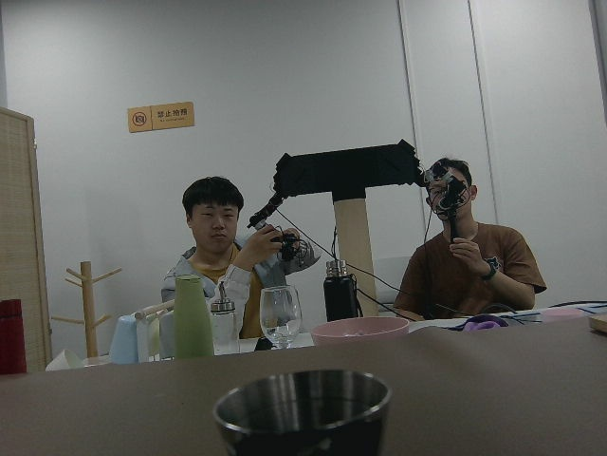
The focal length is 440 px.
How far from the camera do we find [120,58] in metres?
2.75

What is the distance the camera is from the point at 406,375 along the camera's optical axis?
0.50 m

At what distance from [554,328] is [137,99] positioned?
2.68 meters

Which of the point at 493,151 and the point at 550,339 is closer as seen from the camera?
the point at 550,339

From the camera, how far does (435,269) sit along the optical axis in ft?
5.81

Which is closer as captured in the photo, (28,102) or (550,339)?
(550,339)

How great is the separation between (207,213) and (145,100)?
1.61 m

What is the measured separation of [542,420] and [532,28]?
2966 millimetres

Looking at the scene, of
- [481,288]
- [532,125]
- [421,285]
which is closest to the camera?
[481,288]

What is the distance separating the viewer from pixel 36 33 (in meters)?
2.78

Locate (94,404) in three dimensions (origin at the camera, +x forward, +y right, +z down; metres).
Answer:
(0.523, -0.249, 0.206)

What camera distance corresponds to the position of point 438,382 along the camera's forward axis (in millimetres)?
470

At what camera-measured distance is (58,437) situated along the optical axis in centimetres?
42.3

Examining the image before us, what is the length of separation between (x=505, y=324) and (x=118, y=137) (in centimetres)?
255.3

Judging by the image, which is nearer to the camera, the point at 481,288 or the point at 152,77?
the point at 481,288

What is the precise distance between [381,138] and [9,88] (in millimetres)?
2353

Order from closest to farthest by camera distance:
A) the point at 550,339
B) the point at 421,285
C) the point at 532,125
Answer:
the point at 550,339
the point at 421,285
the point at 532,125

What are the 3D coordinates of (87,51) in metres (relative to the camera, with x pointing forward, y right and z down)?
(2.762, -1.359, -1.121)

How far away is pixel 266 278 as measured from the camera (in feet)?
5.13

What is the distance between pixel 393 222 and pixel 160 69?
5.630 feet

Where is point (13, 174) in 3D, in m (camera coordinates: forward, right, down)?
(1.769, -1.169, -0.226)

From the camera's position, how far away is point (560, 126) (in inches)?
103.72

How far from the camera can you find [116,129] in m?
2.73
